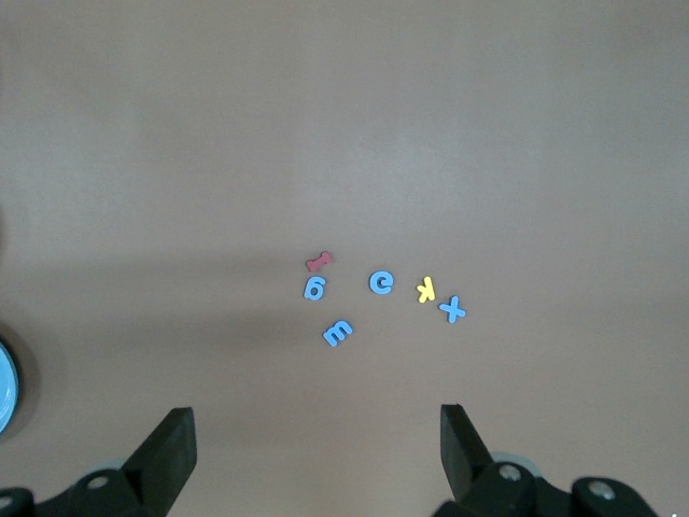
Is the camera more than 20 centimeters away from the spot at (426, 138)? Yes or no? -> yes
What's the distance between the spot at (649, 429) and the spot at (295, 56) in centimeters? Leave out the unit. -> 72.9
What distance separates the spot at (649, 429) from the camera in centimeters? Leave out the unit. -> 60.9
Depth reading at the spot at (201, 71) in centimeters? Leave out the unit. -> 53.2
